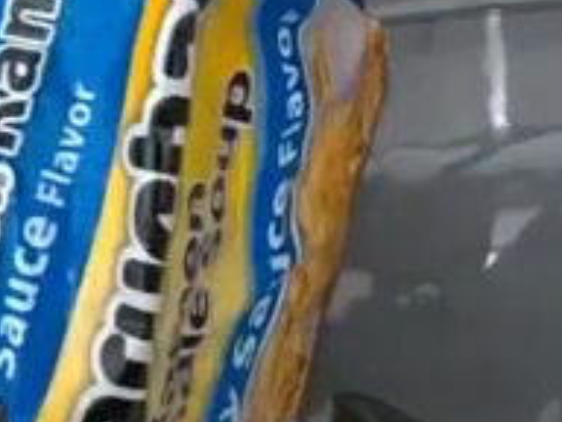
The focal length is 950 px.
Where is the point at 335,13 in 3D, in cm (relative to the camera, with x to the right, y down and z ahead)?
(0.8, -3.2, 16.5)

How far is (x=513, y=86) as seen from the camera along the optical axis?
21.5cm

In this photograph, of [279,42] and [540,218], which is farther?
[540,218]

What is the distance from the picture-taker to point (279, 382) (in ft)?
0.56

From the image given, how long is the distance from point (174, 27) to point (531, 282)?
0.12 meters

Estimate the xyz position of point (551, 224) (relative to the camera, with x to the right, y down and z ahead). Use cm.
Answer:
(5.5, 0.3, 21.2)

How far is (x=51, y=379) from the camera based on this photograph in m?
0.11

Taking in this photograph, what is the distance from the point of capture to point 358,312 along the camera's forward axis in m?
0.22

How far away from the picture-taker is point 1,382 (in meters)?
0.11

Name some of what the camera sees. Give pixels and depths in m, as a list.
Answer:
- blue-and-yellow packet (139,250): 0.115 m

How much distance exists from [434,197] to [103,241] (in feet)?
0.38

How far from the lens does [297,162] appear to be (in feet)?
0.52

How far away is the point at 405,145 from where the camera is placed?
217 mm

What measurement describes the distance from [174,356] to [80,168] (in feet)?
0.09

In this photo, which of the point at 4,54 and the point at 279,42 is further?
the point at 279,42

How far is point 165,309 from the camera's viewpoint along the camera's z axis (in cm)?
12.0

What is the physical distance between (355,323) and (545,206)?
46 mm
